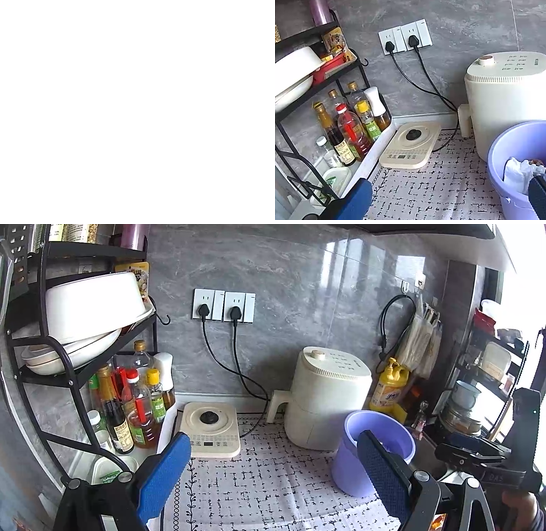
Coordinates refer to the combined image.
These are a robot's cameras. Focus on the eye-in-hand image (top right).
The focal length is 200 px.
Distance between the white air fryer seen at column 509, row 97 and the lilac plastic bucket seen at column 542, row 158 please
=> About 6.2 inches, straight-line.
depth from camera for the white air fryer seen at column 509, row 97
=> Close to 13.9 inches.
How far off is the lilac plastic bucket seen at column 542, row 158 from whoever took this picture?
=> Roughly 13.6 inches.
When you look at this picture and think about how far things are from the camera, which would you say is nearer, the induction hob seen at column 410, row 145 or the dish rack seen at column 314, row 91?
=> Going with the dish rack.
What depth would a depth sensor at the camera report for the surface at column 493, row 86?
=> 14.2 inches, roughly.
